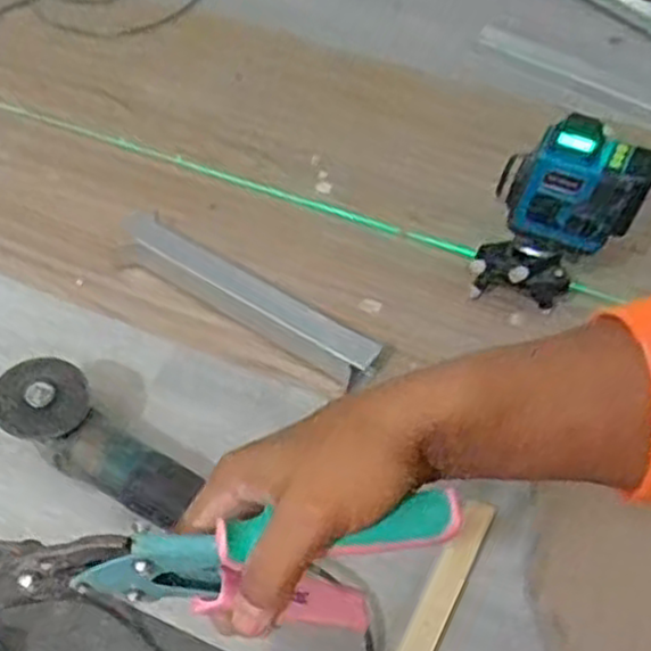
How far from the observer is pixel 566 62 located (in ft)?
4.256

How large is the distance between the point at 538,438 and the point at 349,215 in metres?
0.720

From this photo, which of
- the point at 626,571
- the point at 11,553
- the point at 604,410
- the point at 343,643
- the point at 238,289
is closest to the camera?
the point at 11,553

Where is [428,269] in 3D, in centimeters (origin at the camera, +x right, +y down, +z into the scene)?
(11.3, -5.9, 102.5)

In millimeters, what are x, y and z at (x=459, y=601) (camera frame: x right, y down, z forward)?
(119, 249, 758)

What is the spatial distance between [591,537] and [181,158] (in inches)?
32.74

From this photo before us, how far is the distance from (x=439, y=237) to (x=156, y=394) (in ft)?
1.327

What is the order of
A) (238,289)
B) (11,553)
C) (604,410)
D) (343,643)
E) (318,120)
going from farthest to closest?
1. (318,120)
2. (238,289)
3. (343,643)
4. (604,410)
5. (11,553)

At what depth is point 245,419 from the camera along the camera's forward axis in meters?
0.886

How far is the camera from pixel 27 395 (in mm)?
786

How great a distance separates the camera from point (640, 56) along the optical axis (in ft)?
4.352

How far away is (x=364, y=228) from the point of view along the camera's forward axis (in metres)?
1.078

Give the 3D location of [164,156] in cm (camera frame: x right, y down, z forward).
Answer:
(-21.7, -21.9, 114.7)

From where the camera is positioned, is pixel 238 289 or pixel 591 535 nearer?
pixel 591 535

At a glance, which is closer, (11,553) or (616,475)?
(11,553)

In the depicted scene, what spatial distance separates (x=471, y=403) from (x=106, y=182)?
0.825 metres

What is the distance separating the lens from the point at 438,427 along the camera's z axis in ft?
1.213

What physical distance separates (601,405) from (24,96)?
106.7cm

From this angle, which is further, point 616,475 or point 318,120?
point 318,120

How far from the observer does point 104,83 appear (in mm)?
1225

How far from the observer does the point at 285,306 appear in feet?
3.148

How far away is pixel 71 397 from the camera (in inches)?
31.55

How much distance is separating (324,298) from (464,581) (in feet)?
1.277
